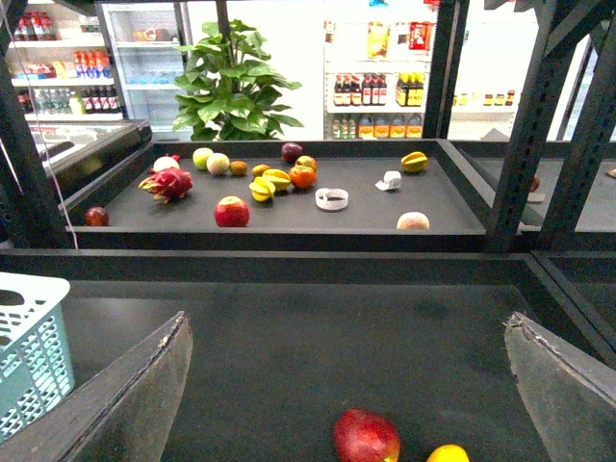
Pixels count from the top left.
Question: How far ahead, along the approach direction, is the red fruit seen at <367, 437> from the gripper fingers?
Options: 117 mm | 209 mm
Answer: 209 mm

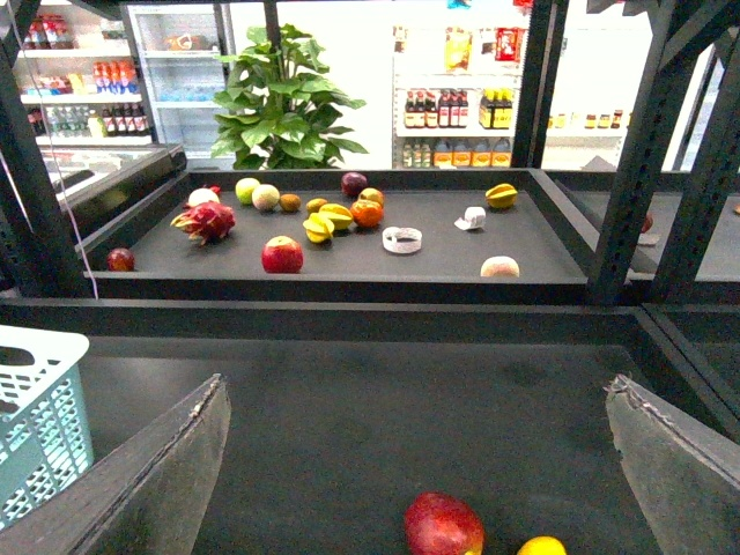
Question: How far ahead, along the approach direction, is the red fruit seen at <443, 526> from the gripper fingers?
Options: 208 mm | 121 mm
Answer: 208 mm

